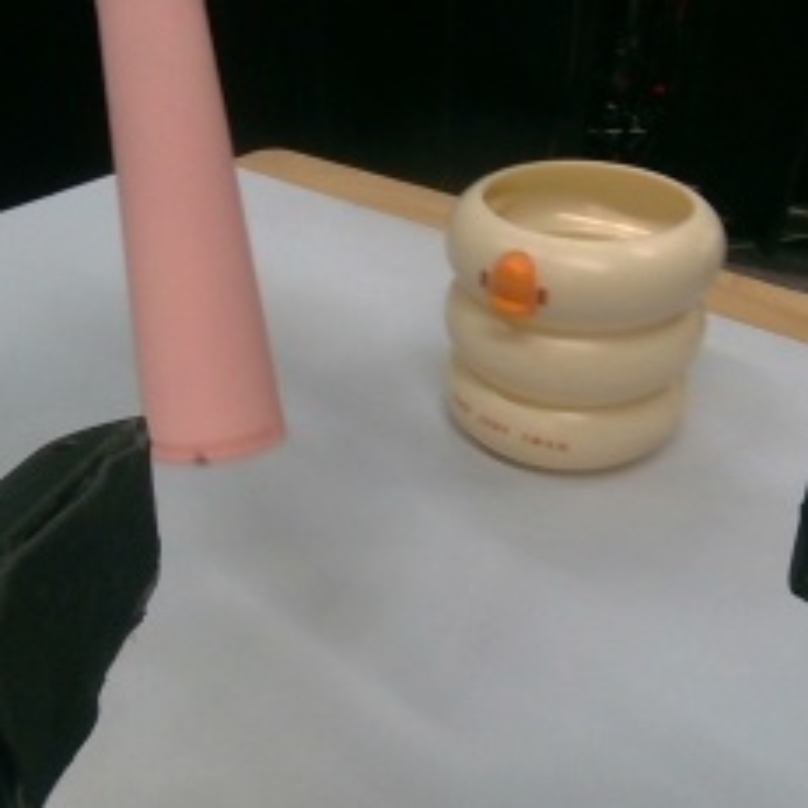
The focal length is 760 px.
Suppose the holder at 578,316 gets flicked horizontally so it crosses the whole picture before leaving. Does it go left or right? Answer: Left.
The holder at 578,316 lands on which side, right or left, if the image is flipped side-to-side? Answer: Left.
